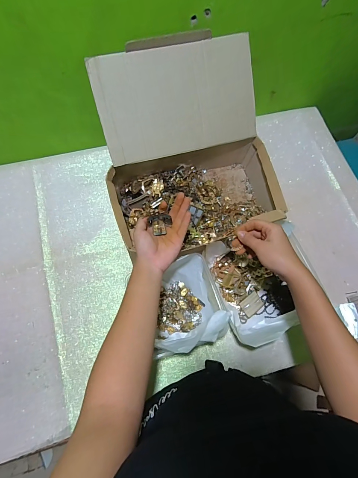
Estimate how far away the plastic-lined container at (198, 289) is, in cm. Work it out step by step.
Endpoints: (190, 253), (190, 352)
True size ≈ 18.8 cm
Size in pixels = 352 - 253 = 99 px
Focal length ≈ 270 px
Distance = focal length · true size / size in pixels = 270 · 18.8 / 99 = 51.3 cm
